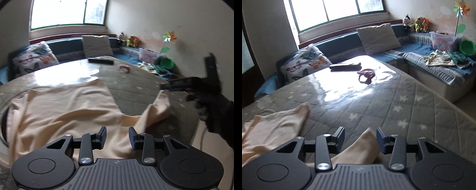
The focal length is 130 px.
Query: Please tell me the depth of the table @ column 394, row 104 as seen from the camera. (in centimeters) Just the number.
Result: 28.5
Query: Check: the spot at column 460, row 63 nearer than 70 centimetres to camera? Reply YES or NO.
Result: NO
Query: What is the distance between the spot at column 460, row 63 and the table @ column 394, row 104, measured point to point? (in centimeters) Just the number.
Result: 120.1
Query: What's the distance from my viewpoint to the spot at column 377, row 188? (in centimeters) Just the number.
Result: 4.3
Query: Which one is more distant from the lens: the spot at column 298, row 130 or the spot at column 359, row 97?
Result: spot at column 359, row 97
Query: Estimate how far from the lens the spot at column 280, row 128 is. (in centimeters) Just the number.
Result: 29.3
Query: Please report the distance between the lens and the spot at column 312, row 49. (in centimeters) Just the number.
Result: 157.5
